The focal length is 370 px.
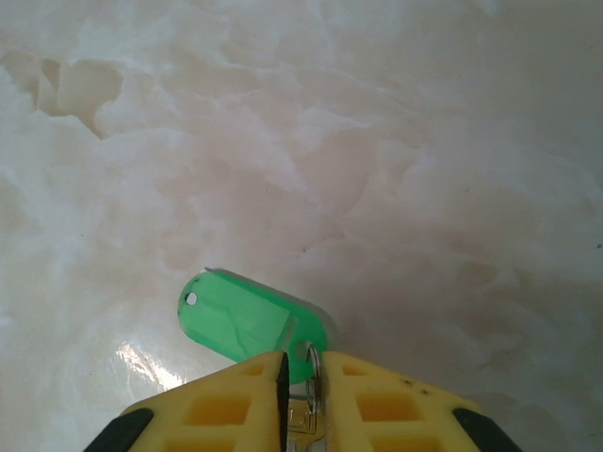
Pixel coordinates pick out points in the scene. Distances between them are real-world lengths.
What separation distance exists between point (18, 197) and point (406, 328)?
14.5 centimetres

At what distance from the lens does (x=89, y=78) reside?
0.14 metres

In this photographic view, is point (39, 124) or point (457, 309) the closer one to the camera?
point (457, 309)

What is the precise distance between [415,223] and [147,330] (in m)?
0.09

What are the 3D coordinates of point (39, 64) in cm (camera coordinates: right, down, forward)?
(-10.3, -6.5, 14.4)

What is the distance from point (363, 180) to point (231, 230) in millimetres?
44

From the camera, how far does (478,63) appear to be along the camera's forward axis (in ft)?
0.36

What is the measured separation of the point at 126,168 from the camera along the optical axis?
0.13 metres

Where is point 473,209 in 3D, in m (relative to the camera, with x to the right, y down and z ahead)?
(0.048, -0.006, 0.103)

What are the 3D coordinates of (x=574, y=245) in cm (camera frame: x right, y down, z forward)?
(7.2, 0.4, 9.7)

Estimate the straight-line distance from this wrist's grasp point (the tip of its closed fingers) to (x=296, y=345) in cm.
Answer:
1.3

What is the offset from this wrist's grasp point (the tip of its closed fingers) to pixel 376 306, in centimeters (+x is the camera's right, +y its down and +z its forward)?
(2.1, -1.4, 1.2)

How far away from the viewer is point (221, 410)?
0.238 ft

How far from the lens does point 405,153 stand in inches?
4.31

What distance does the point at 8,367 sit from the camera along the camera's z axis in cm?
12.7

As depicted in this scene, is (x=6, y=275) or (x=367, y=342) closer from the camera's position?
(x=367, y=342)

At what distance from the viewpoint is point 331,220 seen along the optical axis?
0.365ft

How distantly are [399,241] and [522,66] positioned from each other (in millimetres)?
62

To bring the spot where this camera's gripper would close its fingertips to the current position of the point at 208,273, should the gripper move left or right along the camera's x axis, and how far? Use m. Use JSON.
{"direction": "left", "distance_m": 0.030}

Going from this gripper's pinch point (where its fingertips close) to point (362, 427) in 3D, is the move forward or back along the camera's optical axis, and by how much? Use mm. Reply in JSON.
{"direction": "back", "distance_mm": 34}

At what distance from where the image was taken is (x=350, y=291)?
107 mm

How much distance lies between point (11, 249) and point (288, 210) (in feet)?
0.34

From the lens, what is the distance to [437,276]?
0.337 ft

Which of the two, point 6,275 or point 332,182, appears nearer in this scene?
point 332,182

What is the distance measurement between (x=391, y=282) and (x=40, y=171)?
132 millimetres
